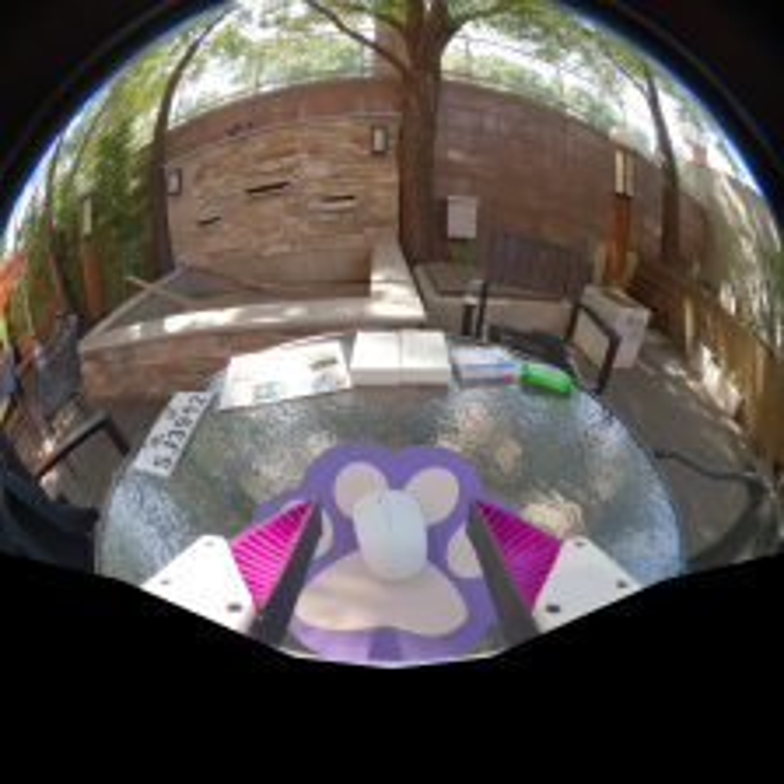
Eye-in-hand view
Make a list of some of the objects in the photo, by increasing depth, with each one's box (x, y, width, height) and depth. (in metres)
1. purple paw mouse pad: [252, 444, 266, 218], 0.206 m
2. white computer mouse: [354, 490, 73, 91], 0.224 m
3. white paper booklet: [133, 392, 81, 88], 0.358 m
4. green plastic pack: [522, 360, 52, 32], 0.460 m
5. white paper booklet: [350, 332, 52, 53], 0.472 m
6. white paper booklet: [399, 329, 53, 56], 0.484 m
7. white paper booklet: [452, 346, 70, 32], 0.486 m
8. white paper booklet: [220, 340, 130, 70], 0.499 m
9. brown patio chair: [462, 231, 158, 165], 1.215 m
10. white planter box: [574, 287, 77, 81], 1.669 m
11. wall lantern: [371, 126, 17, 28], 2.026 m
12. gray electrical box: [444, 196, 36, 42], 2.645 m

